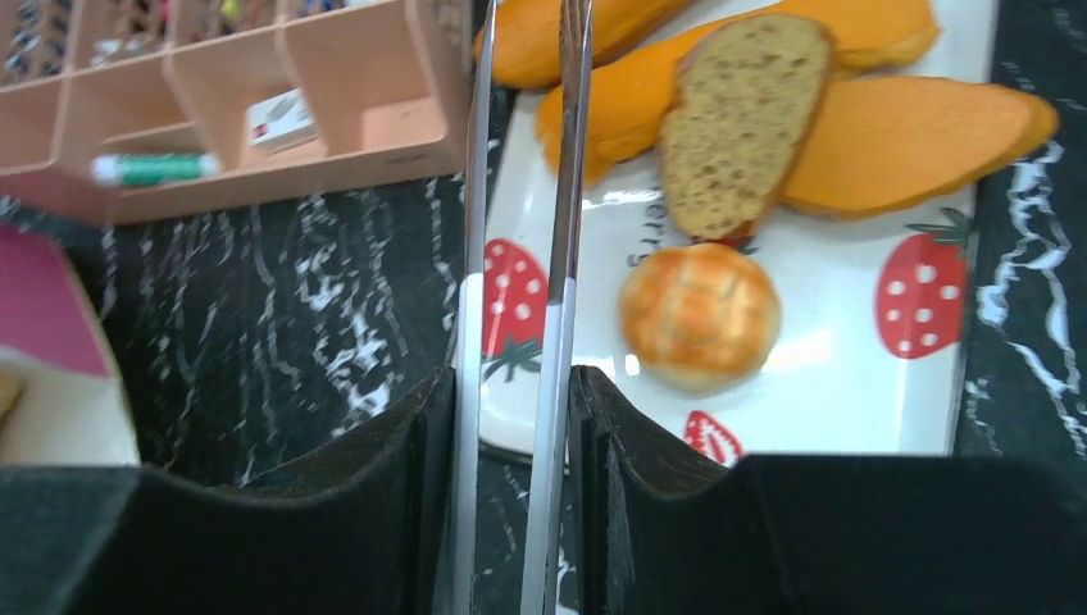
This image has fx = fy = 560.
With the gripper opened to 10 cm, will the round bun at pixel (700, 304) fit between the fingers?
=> Yes.
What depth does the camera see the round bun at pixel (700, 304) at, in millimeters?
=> The round bun at pixel (700, 304) appears at a camera distance of 265 mm.
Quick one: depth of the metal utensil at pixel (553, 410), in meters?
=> Seen from the camera, the metal utensil at pixel (553, 410) lies at a depth of 0.133 m.
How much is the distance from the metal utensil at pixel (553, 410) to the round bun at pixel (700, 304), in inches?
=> From the metal utensil at pixel (553, 410) to the round bun at pixel (700, 304) it is 6.0 in.
